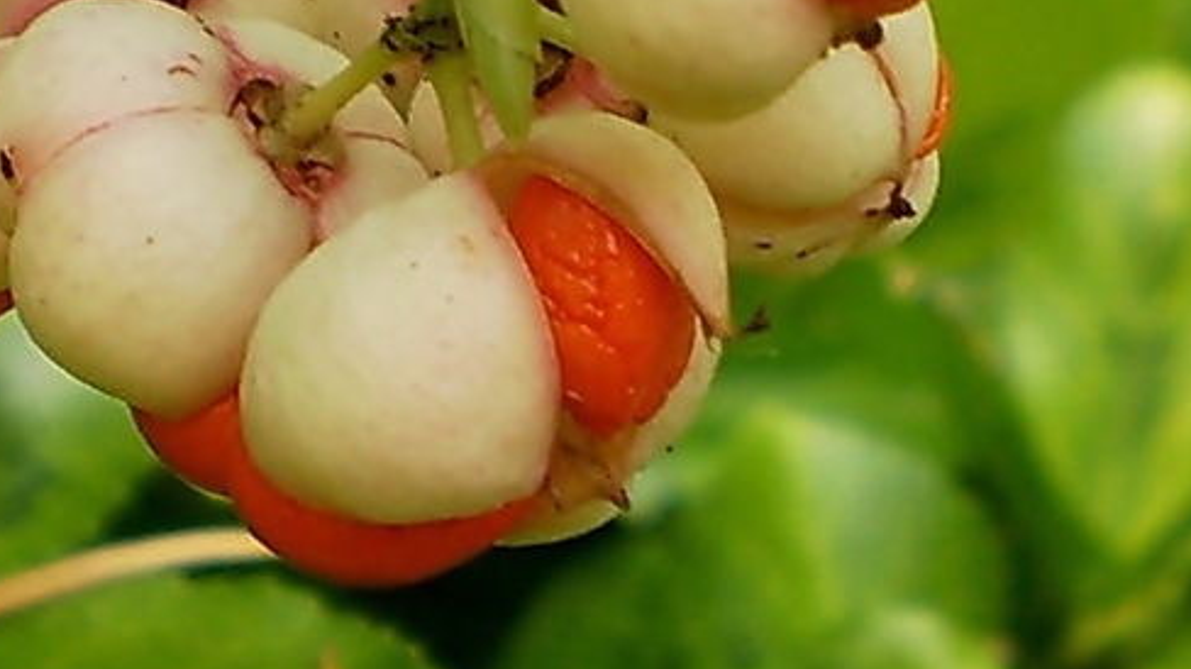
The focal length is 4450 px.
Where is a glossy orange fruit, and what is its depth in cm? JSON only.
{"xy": [364, 540], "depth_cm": 9.5}
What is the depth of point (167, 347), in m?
0.095
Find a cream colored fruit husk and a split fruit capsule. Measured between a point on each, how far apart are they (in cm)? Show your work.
Cream colored fruit husk: pixel (406, 365), depth ≈ 9.1 cm
Split fruit capsule: pixel (482, 357), depth ≈ 9.2 cm
Difference in the image plane ≈ 0.2 cm
Depth difference = 9.2 - 9.1 = 0.1 cm
Total distance = √(difference in the image plane² + depth difference²) = √(0.2² + 0.1²) = 0.2 cm
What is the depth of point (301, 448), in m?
0.092
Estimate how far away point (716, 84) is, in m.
0.092
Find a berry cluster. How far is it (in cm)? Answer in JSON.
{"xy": [289, 118], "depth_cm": 9.7}
